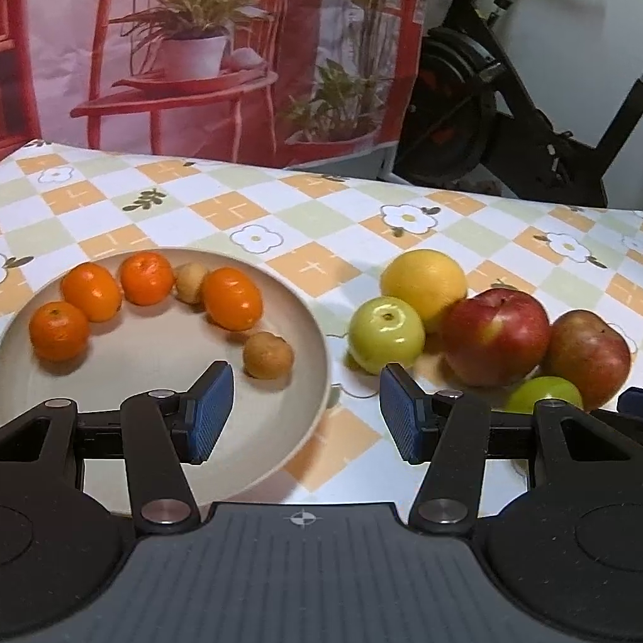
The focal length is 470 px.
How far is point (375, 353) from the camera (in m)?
0.27
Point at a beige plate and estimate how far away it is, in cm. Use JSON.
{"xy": [18, 391], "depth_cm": 22.5}
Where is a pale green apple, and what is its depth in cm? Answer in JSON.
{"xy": [386, 334], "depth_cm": 26.8}
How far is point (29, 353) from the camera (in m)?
0.25
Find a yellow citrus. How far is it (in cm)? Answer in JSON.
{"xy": [424, 284], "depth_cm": 29.4}
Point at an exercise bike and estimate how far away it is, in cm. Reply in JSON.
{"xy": [534, 120], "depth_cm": 98.5}
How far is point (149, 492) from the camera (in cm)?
6.3
